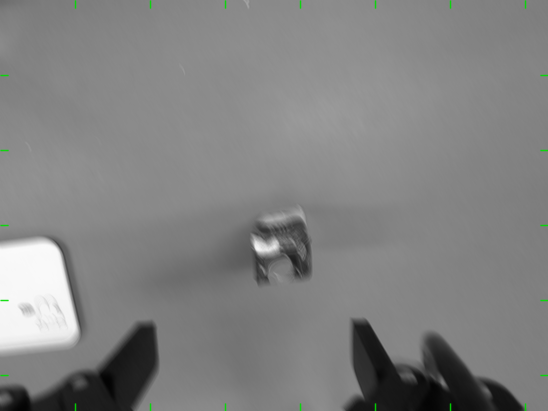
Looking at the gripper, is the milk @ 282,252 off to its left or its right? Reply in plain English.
Aligning the TCP with the milk @ 282,252 requires a shift to the right.
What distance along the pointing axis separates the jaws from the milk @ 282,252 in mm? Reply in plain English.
Along the tool axis, the milk @ 282,252 sits beyond the tool tip by 253 millimetres.
